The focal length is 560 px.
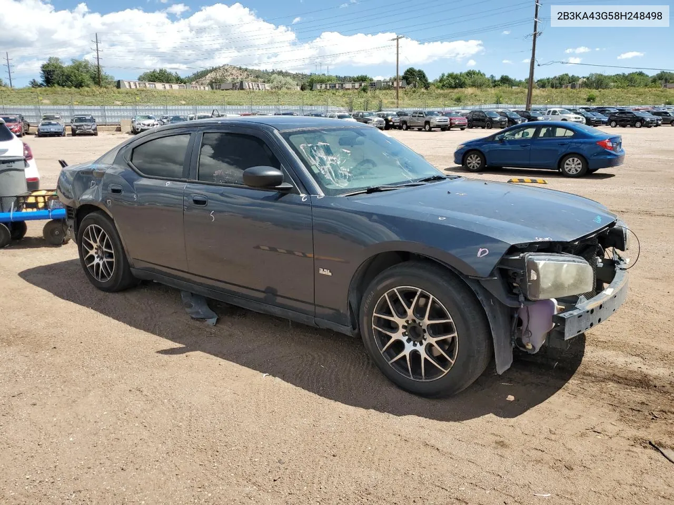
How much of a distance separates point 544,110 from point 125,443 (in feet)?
174

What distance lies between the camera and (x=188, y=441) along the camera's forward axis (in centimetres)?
317

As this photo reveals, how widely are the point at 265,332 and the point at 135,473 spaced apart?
1.93 meters

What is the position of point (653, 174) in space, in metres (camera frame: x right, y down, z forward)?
(8.40, -2.06, 14.98)

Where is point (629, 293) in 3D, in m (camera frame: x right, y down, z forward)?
(2.84, 0.40, 5.48)

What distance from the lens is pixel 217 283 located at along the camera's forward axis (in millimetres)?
4555

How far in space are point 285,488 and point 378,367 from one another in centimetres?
120

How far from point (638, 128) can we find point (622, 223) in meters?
46.8

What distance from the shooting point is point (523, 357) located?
414 centimetres

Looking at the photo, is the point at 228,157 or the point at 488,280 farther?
the point at 228,157

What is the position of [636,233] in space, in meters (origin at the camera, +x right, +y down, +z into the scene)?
(4.26, -0.27, 8.02)

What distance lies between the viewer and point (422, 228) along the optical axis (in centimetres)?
338

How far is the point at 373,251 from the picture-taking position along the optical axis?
11.7 feet

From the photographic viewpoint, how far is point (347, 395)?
3648 mm

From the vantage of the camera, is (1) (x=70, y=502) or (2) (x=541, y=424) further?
(2) (x=541, y=424)

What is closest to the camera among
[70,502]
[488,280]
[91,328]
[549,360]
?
[70,502]

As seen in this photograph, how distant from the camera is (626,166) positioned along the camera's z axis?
17.2m

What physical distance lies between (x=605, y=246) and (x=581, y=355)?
2.72ft

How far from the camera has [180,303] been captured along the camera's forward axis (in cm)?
543

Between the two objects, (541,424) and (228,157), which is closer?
(541,424)

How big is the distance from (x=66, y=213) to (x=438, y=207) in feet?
14.5

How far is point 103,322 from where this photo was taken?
16.3ft

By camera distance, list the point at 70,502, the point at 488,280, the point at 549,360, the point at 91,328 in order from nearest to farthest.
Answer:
the point at 70,502 < the point at 488,280 < the point at 549,360 < the point at 91,328
